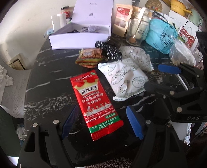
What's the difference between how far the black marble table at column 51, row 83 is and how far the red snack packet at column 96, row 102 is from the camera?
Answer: About 2.7 centimeters.
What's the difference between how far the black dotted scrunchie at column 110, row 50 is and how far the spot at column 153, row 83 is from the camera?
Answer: About 8.2 centimeters.
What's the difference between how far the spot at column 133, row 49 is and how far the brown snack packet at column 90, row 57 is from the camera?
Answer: About 3.4 centimeters.
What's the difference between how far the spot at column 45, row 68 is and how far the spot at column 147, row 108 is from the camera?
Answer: About 4.3 centimeters.
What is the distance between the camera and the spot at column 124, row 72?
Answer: About 14.0 centimeters.
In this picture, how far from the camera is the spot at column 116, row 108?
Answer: About 14.8 centimeters.
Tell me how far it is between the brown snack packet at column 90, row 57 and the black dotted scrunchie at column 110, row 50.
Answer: About 5.5 centimeters.
